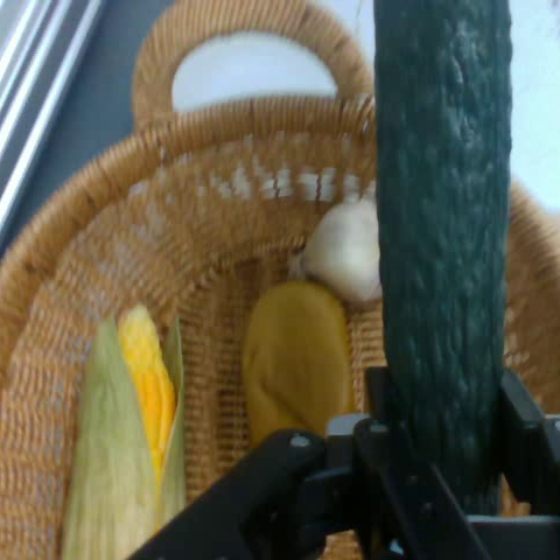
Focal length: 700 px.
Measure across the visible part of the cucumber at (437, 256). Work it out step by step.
Physical size ≈ 2.7 cm
Edges: (380, 256), (504, 256)
Apparent size = 504 − 380 = 124 px
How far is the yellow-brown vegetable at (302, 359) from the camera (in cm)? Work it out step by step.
Physical size ≈ 4.5 cm
Edges: (243, 366), (348, 355)
Apparent size = √((348 − 243)² + (366 − 355)²) = 106 px
Depth = focal length × physical size ÷ apparent size = 700 × 4.5 ÷ 106 = 29.7 cm
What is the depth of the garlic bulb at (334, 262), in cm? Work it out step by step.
Physical size ≈ 4.1 cm
Edges: (331, 207), (336, 295)
Apparent size = √((336 − 331)² + (295 − 207)²) = 88 px
Depth = focal length × physical size ÷ apparent size = 700 × 4.1 ÷ 88 = 32.6 cm
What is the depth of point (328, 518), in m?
0.136
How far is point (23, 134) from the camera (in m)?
0.558
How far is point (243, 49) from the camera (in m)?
0.414
